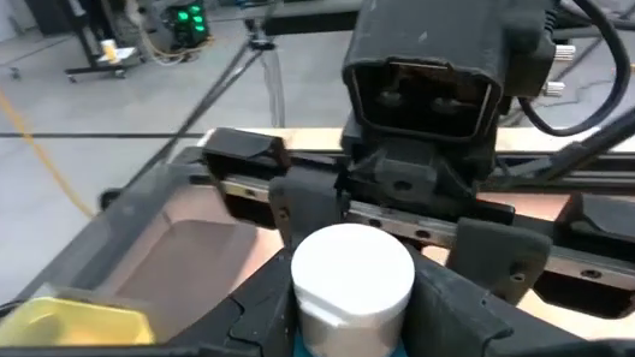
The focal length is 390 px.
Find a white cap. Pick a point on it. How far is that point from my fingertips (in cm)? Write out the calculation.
Where the fingertips would meet: at (342, 259), depth ≈ 11.0 cm
White cap: at (352, 263), depth ≈ 8.7 cm
Ahead = object depth − fingertip depth = 8.7 − 11.0 = -2.3 cm
Right of the fingertips ≈ 0.0 cm
Down from the fingertips ≈ -0.3 cm
Straight-line distance = √(ahead² + right² + down²) = √((-2.3)² + 0.0² + (-0.3)²) = 2.3 cm
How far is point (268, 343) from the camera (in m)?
0.063
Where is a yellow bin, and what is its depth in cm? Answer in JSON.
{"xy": [53, 321], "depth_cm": 33.8}
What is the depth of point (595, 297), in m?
0.161
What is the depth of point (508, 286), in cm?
14.8
